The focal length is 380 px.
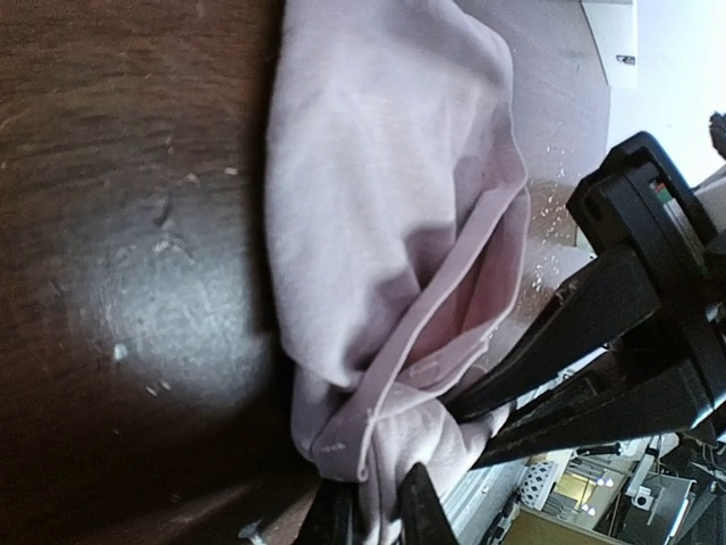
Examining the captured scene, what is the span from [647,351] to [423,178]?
8.1cm

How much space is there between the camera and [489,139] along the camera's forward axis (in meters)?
0.110

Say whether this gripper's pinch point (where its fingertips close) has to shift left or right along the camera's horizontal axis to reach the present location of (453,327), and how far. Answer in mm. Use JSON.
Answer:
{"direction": "right", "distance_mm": 22}

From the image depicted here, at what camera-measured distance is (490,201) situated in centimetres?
10.9

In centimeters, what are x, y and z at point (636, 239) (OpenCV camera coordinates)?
(6.7, -1.1, 8.1)

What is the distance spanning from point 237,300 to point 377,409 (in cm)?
3.7

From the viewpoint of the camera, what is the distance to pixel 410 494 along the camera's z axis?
74mm

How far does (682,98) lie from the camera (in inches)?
20.57

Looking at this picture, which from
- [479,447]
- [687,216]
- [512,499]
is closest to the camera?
[687,216]

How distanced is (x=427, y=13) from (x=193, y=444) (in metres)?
0.104

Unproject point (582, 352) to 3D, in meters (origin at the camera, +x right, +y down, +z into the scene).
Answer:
(0.055, 0.018, 0.089)

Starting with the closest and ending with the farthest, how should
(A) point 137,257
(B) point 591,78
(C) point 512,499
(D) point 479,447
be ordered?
(A) point 137,257 < (D) point 479,447 < (B) point 591,78 < (C) point 512,499

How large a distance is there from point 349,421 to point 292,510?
4.1cm

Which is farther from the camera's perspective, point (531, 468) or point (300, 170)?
point (531, 468)

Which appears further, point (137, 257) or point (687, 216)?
point (687, 216)

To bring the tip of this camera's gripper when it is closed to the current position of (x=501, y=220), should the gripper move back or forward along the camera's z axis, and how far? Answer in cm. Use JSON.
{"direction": "forward", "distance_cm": 2.1}

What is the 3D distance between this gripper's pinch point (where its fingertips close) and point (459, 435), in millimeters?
26

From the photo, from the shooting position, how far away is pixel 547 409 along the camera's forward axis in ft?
0.339

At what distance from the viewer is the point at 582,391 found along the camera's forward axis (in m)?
0.098

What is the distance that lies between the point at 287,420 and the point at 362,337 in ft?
0.085

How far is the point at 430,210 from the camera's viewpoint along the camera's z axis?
0.091m

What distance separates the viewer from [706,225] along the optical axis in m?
0.075

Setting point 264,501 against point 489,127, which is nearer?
point 264,501

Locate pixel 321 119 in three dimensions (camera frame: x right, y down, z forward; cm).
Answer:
(-0.9, -2.9, 6.2)

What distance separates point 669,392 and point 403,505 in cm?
7.4

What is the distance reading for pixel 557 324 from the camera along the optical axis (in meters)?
0.092

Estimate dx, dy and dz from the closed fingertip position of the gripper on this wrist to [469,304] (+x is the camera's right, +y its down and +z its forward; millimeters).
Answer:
(28, -46, 20)
